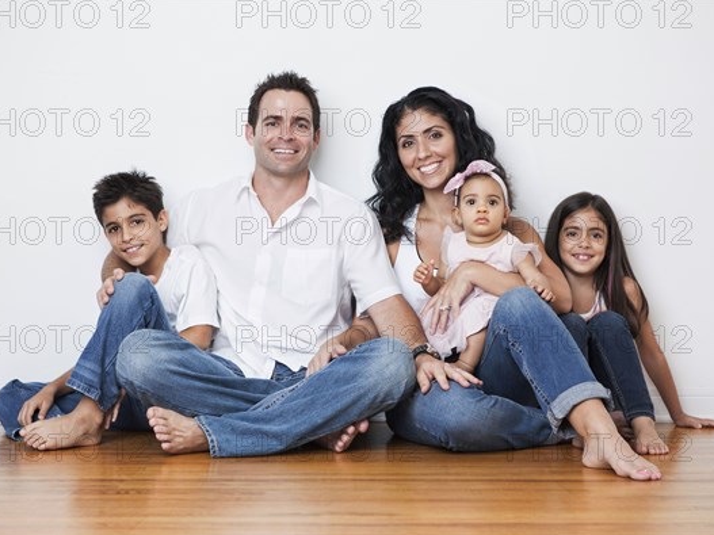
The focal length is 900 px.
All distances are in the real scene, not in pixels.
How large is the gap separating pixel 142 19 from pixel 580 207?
149 cm

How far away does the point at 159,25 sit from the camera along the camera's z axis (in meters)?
2.83

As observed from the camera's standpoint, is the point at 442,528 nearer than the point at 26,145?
Yes

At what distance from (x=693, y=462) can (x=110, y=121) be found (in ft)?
6.44

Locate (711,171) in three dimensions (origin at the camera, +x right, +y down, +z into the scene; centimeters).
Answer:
(114, -31, 287)

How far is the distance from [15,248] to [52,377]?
1.39ft

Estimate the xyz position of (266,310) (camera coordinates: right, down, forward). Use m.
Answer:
(-0.25, 0.12, 2.52)

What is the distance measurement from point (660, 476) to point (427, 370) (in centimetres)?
61

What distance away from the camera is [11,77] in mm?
2840

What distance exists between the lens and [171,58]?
9.30ft

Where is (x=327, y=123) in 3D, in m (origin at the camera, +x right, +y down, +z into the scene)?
(-0.09, -0.45, 2.83)

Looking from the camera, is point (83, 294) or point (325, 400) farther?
point (83, 294)

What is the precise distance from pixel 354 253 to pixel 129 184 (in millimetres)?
707

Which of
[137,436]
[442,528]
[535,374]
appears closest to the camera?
[442,528]

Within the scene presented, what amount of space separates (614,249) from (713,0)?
89cm

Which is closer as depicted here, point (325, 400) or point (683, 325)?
point (325, 400)

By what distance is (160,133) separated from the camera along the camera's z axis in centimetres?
284

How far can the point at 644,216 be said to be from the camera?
9.39 ft

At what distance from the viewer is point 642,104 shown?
2.86 metres

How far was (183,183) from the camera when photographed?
2.84 m

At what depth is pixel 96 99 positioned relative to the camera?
284cm

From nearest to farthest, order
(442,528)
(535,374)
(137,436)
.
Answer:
(442,528) → (535,374) → (137,436)

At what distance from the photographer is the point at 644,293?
9.41 ft
